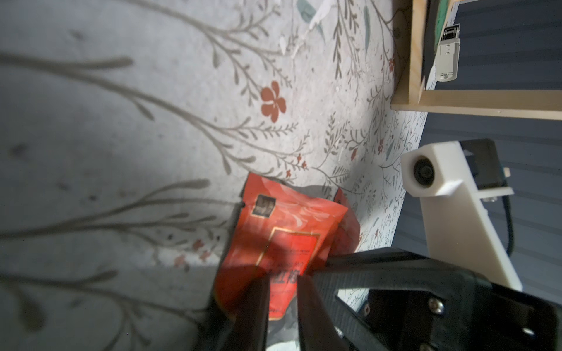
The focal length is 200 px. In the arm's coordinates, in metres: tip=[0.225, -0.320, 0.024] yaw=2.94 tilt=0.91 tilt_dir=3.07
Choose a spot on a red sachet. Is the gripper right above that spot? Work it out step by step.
Red sachet: pixel (287, 222)
Going straight down, the gripper lands at: (274, 281)
Offset right in the image ≈ 0.009 m
Offset up in the image ≈ 0.027 m
Image right, in the arm's axes = (cos(yaw), sin(yaw)) = (cos(2.94), sin(2.94)) = (-0.980, 0.200)
Image up, in the arm's axes = (-sin(yaw), cos(yaw)) = (-0.200, -0.980)
Move = offset right × image right + offset up × image up = 0.009 × (-0.980, 0.200) + 0.027 × (-0.200, -0.980) = (-0.014, -0.025) m
New position = tip + move = (0.225, -0.320) + (-0.014, -0.025) = (0.211, -0.345) m
Distance to move = √((-0.014)² + (-0.025)²) = 0.029 m
Lined up (within 0.02 m)? 0.029 ≥ 0.02, so no
